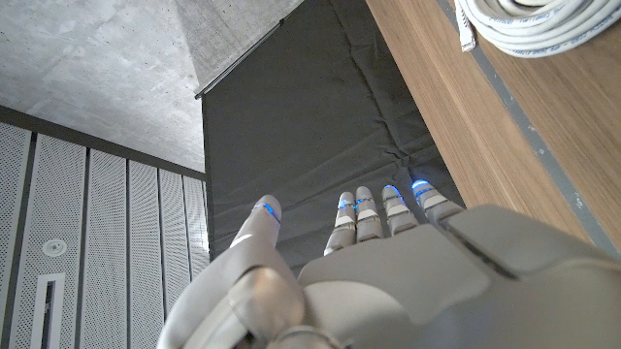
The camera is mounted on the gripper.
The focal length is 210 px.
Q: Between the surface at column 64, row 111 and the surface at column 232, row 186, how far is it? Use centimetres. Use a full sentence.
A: The real-world distance between the surface at column 232, row 186 and the surface at column 64, row 111 is approximately 102.9 centimetres.
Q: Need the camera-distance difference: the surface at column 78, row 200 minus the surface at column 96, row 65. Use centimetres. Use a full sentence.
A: The depth gap between the surface at column 96, row 65 and the farther surface at column 78, row 200 is 17.1 centimetres.
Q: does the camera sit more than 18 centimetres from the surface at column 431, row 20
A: yes
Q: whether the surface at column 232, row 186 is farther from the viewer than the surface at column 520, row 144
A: yes
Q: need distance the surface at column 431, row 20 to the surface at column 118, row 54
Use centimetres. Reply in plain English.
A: Straight-line distance, the surface at column 431, row 20 to the surface at column 118, row 54: 122.2 centimetres.
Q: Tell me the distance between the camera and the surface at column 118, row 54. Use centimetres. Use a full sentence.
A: The surface at column 118, row 54 lies at roughly 93.5 centimetres from the camera.
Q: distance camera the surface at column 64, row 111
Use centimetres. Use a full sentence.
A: The camera sees the surface at column 64, row 111 at a depth of 111.4 centimetres.
